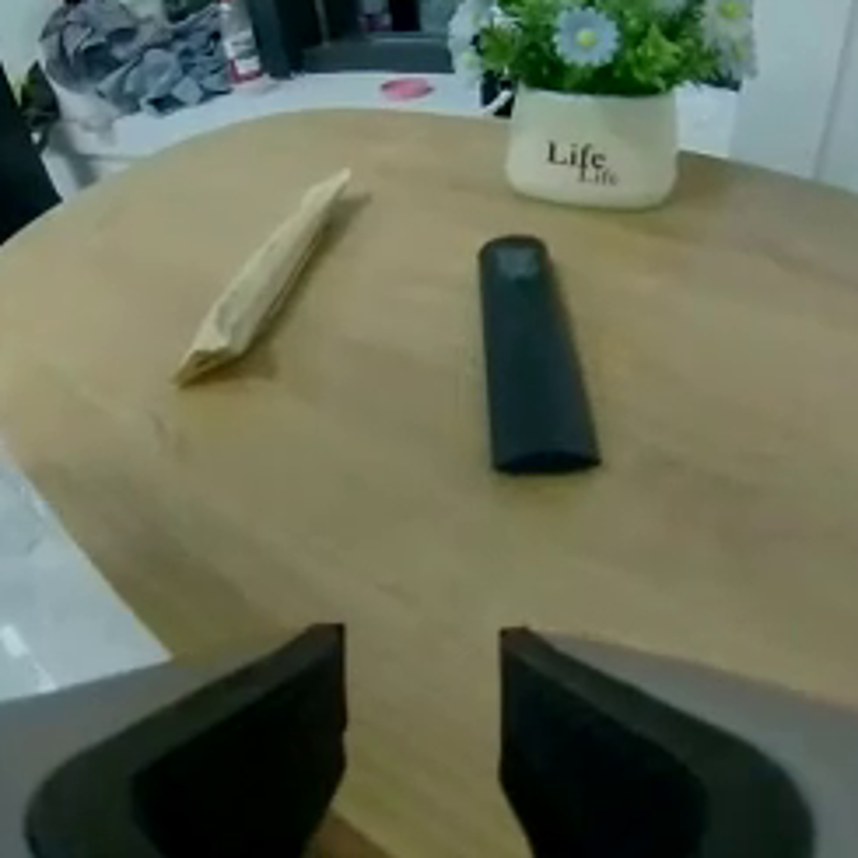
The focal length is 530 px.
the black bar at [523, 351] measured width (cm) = 4
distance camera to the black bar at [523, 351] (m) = 0.24
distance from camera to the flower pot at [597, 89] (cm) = 30
